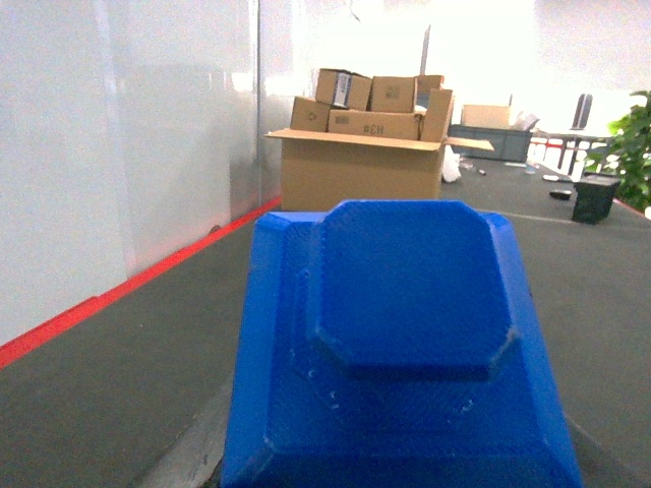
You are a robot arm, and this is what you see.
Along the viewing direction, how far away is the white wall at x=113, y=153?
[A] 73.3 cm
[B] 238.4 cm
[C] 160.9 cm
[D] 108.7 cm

A

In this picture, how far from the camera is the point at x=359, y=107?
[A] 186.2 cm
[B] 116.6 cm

B

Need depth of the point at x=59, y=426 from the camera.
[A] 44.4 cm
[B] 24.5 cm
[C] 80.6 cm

A

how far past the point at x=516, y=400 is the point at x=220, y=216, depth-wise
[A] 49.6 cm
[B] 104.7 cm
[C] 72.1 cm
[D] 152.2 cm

B

